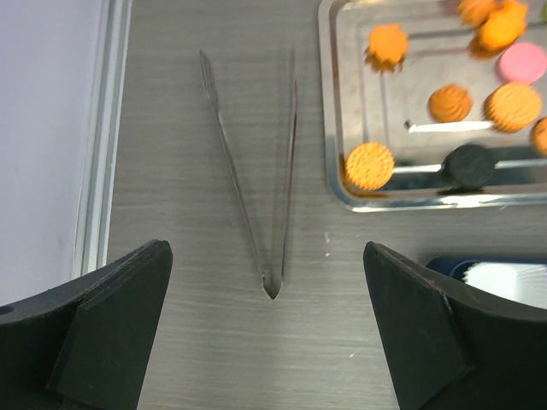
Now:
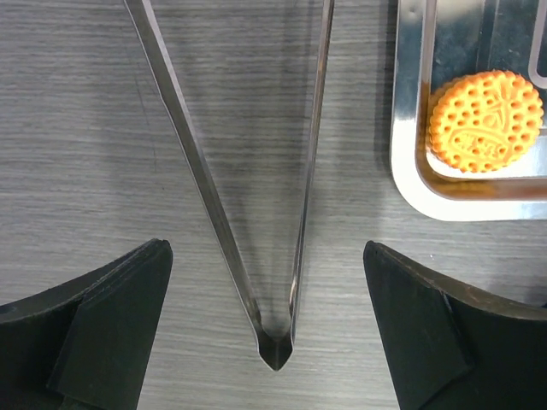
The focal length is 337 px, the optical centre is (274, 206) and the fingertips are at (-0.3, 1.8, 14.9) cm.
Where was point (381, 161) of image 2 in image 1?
[324, 186]
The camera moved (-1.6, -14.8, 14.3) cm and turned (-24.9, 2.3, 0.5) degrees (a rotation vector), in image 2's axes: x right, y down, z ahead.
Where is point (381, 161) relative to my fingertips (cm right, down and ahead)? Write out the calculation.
In image 1: (324, 186)
Lens distortion: small
Without the rotation = (324, 186) rotated by (24.9, -2.3, -0.5) degrees = (315, 25)
Shift in y = 25 - 161 = -136 px
Pixels from centre = 25 - 206 = -181 px
Depth = (focal length * move down - pixels from centre * move ahead) / shift = (337 * (-14.8) - (-181) * 14.3) / (-136) = (-4987.6 - (-2588.3)) / (-136) = -2399.3 / (-136) = 17.6 cm
Right of the camera = (x - centre x) * depth / focal length = (381 - 274) * 17.6 / 337 = 5.6 cm
Down from the camera = (y - centre y) * depth / focal length = (161 - 206) * 17.6 / 337 = -2.4 cm
Offset = (right, down, depth) - fingertips = (5.6, -2.4, 17.6) - (-0.3, 1.8, 14.9) = (5.9, -4.2, 2.7) cm
Between the fingers? no
